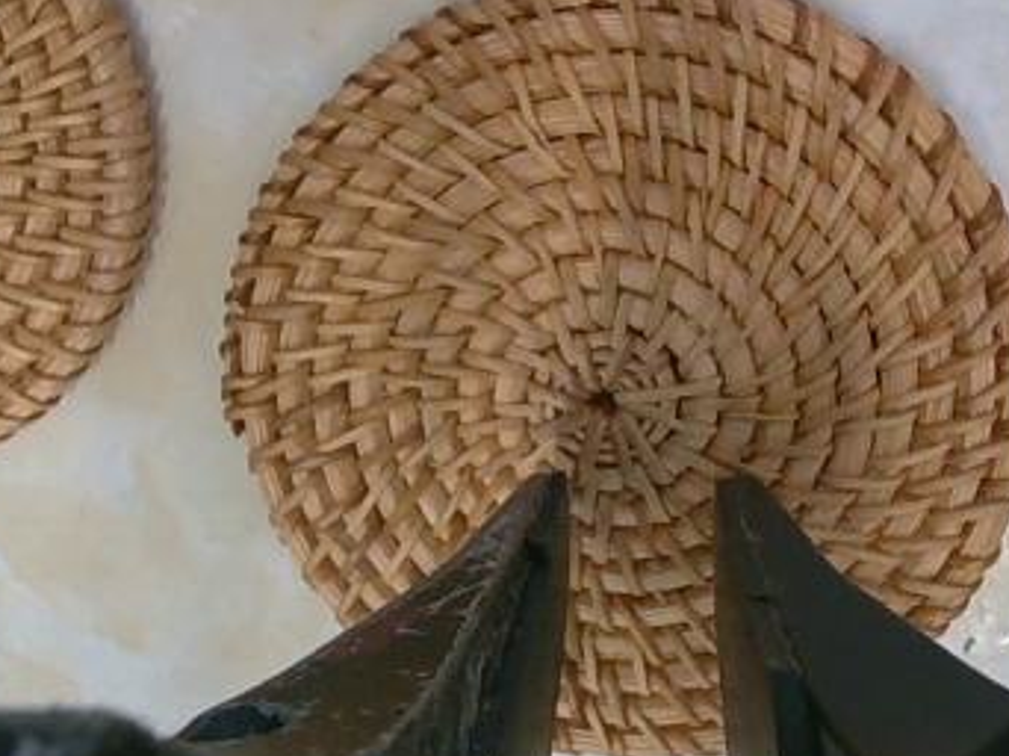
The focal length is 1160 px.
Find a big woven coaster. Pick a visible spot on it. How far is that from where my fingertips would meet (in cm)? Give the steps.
Where the fingertips would meet: at (640, 492), depth ≈ 14.9 cm
Big woven coaster: at (632, 228), depth ≈ 14.5 cm
Forward = object depth - fingertip depth = 14.5 - 14.9 = -0.4 cm
Right of the fingertips ≈ -0.1 cm
Down from the fingertips ≈ -3.3 cm
Distance = sqrt(forward^2 + right^2 + down^2) = sqrt((-0.4)^2 + (-0.1)^2 + (-3.3)^2) = 3.3 cm
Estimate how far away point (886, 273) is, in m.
0.144
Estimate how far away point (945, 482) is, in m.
0.149
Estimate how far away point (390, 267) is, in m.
0.150
